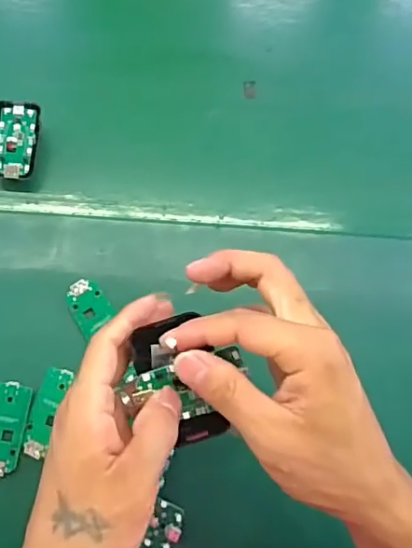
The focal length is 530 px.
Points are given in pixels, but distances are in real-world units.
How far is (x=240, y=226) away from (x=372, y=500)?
0.792 ft

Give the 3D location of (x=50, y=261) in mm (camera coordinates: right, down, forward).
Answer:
(-135, -12, 437)

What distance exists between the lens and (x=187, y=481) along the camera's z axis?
0.416 meters

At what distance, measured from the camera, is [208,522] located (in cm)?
41.4

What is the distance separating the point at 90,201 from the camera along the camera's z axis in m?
0.460

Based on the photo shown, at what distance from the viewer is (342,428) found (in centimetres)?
27.3

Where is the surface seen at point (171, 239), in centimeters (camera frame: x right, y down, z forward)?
(-3.3, -3.2, 45.5)

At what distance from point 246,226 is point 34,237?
0.186 metres

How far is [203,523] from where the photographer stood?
0.414m

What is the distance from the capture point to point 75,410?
0.269 meters

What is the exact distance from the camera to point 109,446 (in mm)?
274

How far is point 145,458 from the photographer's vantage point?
26.9cm

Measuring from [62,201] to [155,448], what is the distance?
259 mm

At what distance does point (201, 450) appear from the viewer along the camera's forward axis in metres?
0.420

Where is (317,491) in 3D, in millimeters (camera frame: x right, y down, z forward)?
(48, 99, 281)

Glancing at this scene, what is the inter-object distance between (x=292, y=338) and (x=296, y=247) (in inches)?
8.30

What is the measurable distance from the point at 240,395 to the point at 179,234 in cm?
20.5

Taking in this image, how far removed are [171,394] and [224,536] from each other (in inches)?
6.57
